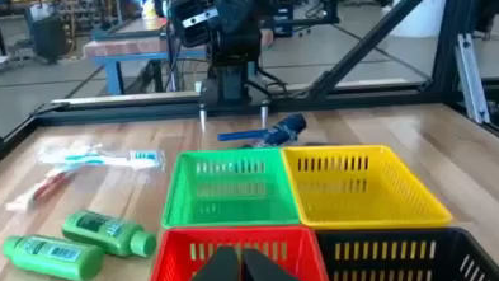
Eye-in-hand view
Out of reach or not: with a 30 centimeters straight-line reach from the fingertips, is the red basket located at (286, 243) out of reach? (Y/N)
N
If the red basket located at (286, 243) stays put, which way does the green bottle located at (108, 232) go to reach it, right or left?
right
